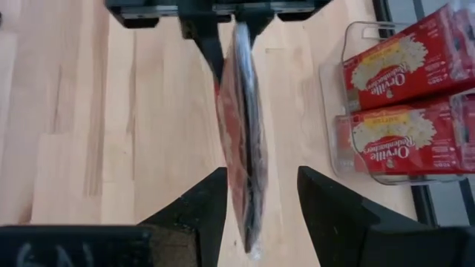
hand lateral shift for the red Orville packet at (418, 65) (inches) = right: 10
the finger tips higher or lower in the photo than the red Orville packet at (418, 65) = lower
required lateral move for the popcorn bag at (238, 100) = left
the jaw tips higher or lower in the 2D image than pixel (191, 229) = higher
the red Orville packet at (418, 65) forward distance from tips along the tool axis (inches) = 11
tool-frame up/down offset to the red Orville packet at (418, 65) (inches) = up: 1
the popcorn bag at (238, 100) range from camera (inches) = 4
